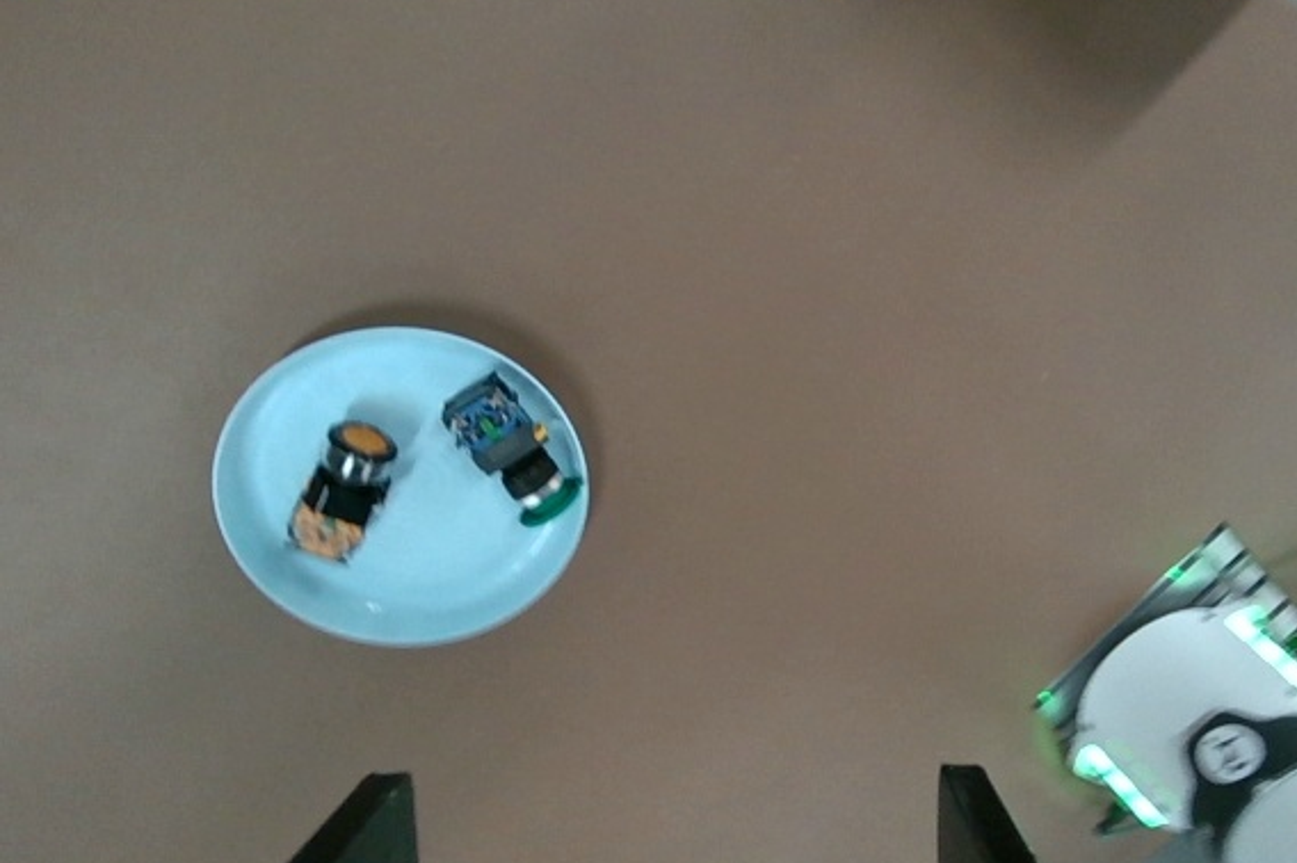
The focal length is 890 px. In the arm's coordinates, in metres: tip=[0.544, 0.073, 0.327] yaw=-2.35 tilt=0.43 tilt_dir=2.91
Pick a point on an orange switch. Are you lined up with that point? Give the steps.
Orange switch: pixel (345, 496)
Where the gripper would land: (565, 296)
Offset right in the picture ≈ -0.121 m
Offset up in the picture ≈ -0.085 m
Picture right, in the arm's axes = (cos(yaw), sin(yaw)) = (cos(-2.35), sin(-2.35)) = (-0.703, -0.711)
Picture up, in the arm's axes = (-sin(yaw), cos(yaw)) = (0.711, -0.703)
Move = offset right * picture right + offset up * picture up = -0.121 * (-0.703, -0.711) + (-0.085) * (0.711, -0.703) = (0.025, 0.146) m
New position = tip + move = (0.544, 0.073) + (0.025, 0.146) = (0.569, 0.219) m
Length of the move = sqrt(0.025^2 + 0.146^2) = 0.148 m
Lined up (within 0.02 m)? 0.148 >= 0.02, so no
